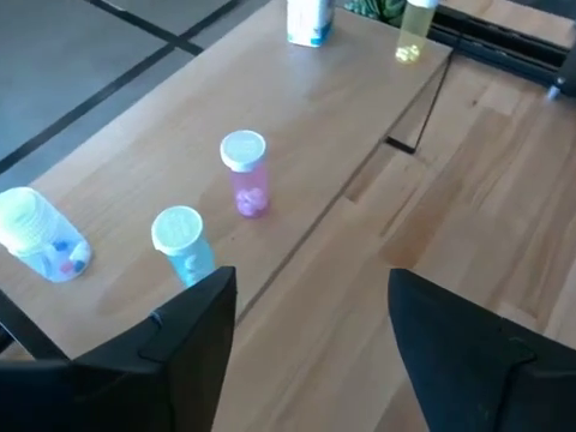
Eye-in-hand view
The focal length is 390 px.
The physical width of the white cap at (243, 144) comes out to 2.5cm.
